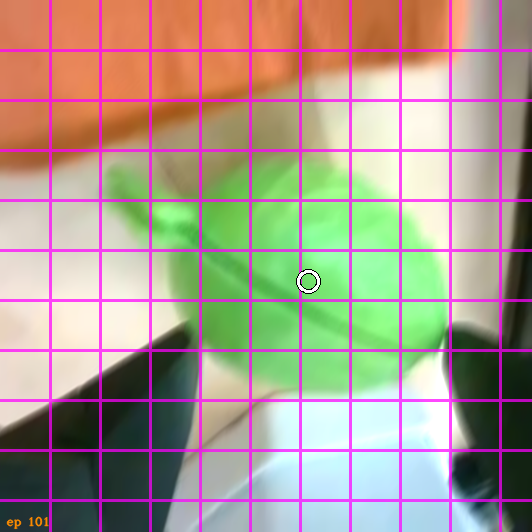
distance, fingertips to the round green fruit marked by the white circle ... 1.1 inches.
